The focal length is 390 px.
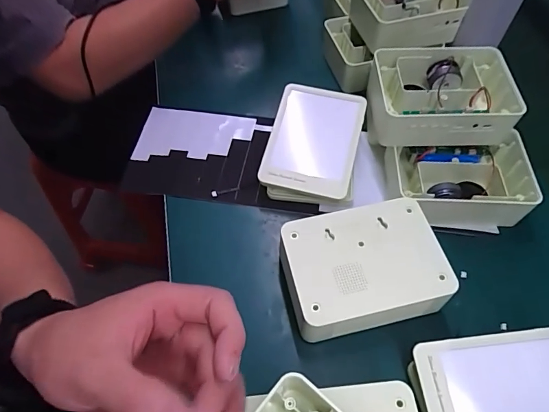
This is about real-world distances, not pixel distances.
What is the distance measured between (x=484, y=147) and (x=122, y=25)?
0.466 m

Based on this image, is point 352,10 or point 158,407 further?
point 352,10

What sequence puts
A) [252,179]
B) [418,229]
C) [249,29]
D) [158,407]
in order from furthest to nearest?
[249,29] > [252,179] > [418,229] > [158,407]

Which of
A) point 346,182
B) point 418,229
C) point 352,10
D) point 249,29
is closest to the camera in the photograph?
point 418,229

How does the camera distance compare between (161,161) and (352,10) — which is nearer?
(161,161)

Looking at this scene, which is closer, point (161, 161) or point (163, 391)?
point (163, 391)

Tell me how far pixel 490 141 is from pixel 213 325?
0.368m

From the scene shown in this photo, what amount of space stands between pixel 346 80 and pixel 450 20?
14.5 centimetres

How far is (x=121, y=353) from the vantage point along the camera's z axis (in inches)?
8.08

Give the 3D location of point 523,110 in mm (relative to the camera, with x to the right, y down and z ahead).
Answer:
(248, -95, 389)

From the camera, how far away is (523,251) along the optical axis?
0.426 meters

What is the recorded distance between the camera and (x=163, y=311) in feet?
0.721

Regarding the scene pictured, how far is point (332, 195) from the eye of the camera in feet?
1.362

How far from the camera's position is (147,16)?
48.8 centimetres

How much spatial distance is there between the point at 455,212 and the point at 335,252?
14.9 cm

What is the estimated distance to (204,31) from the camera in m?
0.628

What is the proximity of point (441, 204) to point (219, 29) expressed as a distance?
1.521 feet

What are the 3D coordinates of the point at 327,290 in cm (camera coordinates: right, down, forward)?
(4.6, 7.3, 33.8)

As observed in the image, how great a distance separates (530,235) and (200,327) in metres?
0.392

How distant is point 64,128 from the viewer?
1.963ft

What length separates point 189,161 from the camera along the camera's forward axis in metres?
0.483

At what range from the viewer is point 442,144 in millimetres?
422

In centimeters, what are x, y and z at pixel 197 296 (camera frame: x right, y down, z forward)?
(-4.3, 5.1, 22.1)
